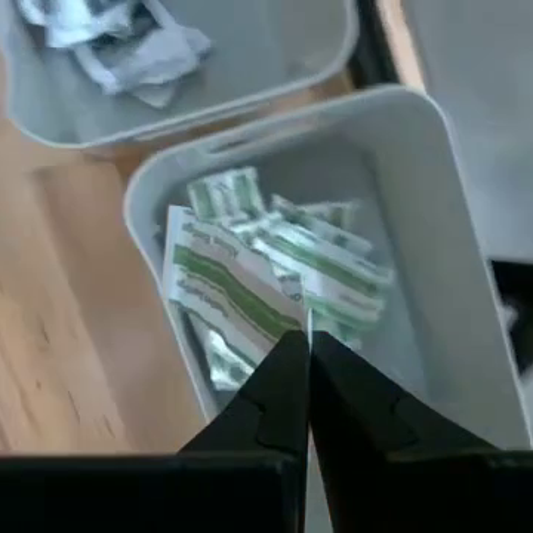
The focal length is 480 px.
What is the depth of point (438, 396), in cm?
27.8
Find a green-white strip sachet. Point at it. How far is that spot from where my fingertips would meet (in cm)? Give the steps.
Where the fingertips would meet: at (313, 347), depth ≈ 10.9 cm
Green-white strip sachet: at (225, 197), depth ≈ 23.4 cm
Ahead = object depth - fingertip depth = 23.4 - 10.9 = 12.5 cm
Right of the fingertips ≈ -3.1 cm
Down from the fingertips ≈ -5.1 cm
Distance = sqrt(ahead^2 + right^2 + down^2) = sqrt(12.5^2 + (-3.1)^2 + (-5.1)^2) = 13.9 cm
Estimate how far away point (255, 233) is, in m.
0.228
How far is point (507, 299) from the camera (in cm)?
29.3
